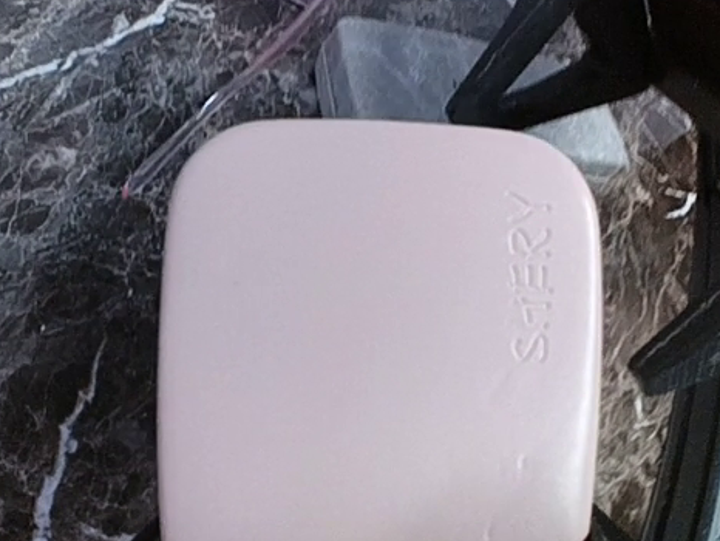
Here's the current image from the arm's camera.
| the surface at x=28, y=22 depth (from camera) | 0.189 meters. |
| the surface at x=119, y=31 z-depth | 0.205 meters. |
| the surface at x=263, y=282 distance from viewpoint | 0.075 meters. |
